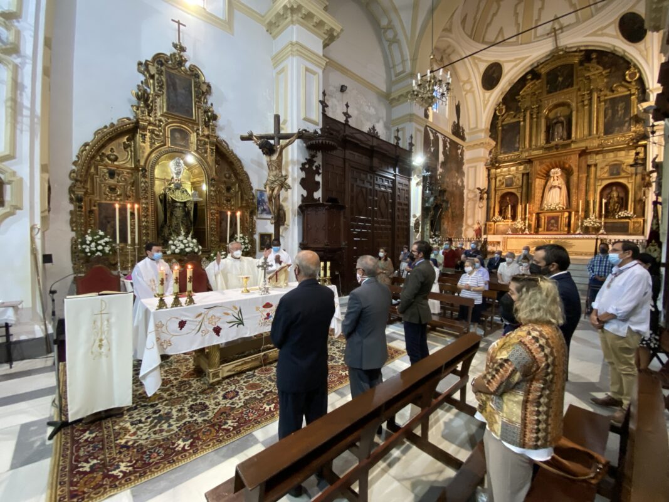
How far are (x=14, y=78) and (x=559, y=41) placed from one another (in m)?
21.3

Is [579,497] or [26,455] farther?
[26,455]

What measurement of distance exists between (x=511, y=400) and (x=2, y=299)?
21.8ft

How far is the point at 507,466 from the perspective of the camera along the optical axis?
1633 millimetres

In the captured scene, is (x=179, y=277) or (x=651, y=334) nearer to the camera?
(x=651, y=334)

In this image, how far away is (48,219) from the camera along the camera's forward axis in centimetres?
535

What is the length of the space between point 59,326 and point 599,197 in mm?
21699

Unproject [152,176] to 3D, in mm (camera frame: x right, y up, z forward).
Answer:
(-3922, 1597, 6312)

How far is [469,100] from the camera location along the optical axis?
17.3m

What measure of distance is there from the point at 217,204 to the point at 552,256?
22.5ft

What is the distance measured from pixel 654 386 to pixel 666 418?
2.18 m

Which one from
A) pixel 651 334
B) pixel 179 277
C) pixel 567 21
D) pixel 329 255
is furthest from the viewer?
pixel 567 21

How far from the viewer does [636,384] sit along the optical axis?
2006mm

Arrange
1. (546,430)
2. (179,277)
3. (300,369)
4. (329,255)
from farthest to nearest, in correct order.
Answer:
(329,255)
(179,277)
(300,369)
(546,430)

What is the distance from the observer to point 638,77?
14.4 m

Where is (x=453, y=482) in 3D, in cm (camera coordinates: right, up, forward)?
(80, -156, 198)

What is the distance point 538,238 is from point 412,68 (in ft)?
34.4

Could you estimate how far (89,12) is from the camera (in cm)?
585

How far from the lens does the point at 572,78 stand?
54.3ft

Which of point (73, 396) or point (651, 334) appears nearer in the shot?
point (73, 396)

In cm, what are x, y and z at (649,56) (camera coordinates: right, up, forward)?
(1413, 869, 1316)

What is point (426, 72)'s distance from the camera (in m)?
12.4

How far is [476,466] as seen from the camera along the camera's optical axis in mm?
2127
